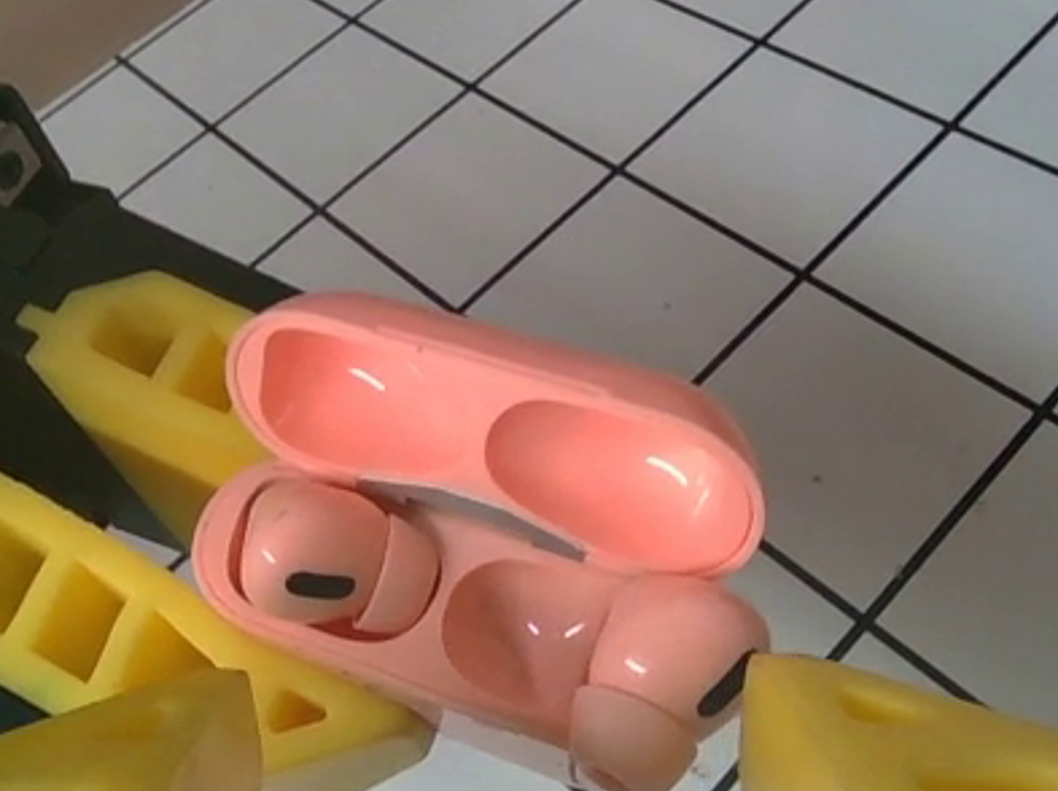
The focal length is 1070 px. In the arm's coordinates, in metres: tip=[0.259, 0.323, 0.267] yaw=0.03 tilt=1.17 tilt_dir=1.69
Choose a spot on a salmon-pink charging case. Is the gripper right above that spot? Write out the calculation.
Salmon-pink charging case: at (499, 477)
Where the gripper would land: (534, 784)
Error right in the picture ≈ 0.000 m
Error up in the picture ≈ 0.027 m
Picture right, in the arm's axes = (cos(yaw), sin(yaw)) = (cos(0.03), sin(0.03)) = (1.000, 0.030)
Picture up, in the arm's axes = (-sin(yaw), cos(yaw)) = (-0.030, 1.000)
Move = error right × picture right + error up × picture up = 0.000 × (1.000, 0.030) + 0.027 × (-0.030, 1.000) = (-0.001, 0.027) m
Target = tip + move = (0.259, 0.323) + (-0.001, 0.027) = (0.258, 0.350) m
Length of the move = √((-0.001)² + 0.027²) = 0.027 m
Lined up (within 0.02 m)? 0.027 ≥ 0.02, so no
